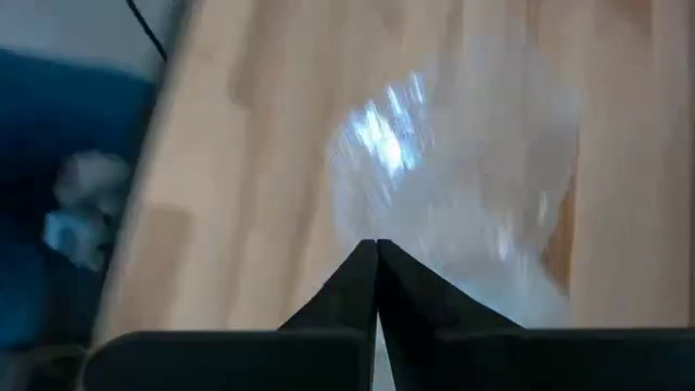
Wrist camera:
1. Figure out whether the point at x=200, y=126 or the point at x=35, y=361 is nearer the camera.
the point at x=35, y=361
2. Can you measure the point at x=127, y=314 to the point at x=292, y=274?
5.1 in
3. Can you tell how far the point at x=359, y=108 is from the camera?
10.8 in
4. How far away from the viewer does the point at x=193, y=175 sit?
11.0 in
5. Please estimate how far the point at x=35, y=361 lies from the point at x=200, y=126.
7.4 in
6. Work out how far the point at x=383, y=121 is from the camera's viewpoint.
10.6 in
7. Tell me the distance between the camera and the point at x=292, y=274.
10.0 in
